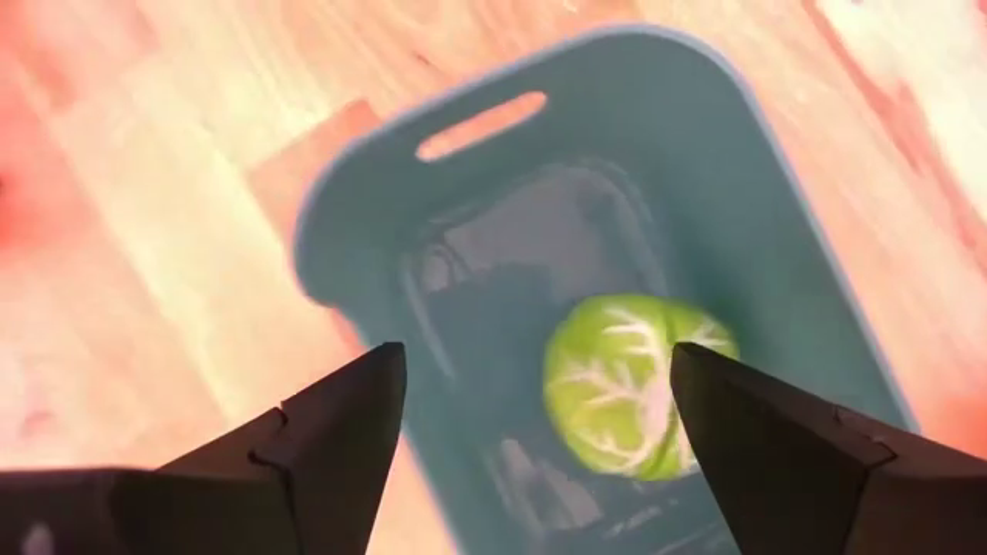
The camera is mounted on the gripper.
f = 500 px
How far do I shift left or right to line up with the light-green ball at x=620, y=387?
Right by 0.7 in.
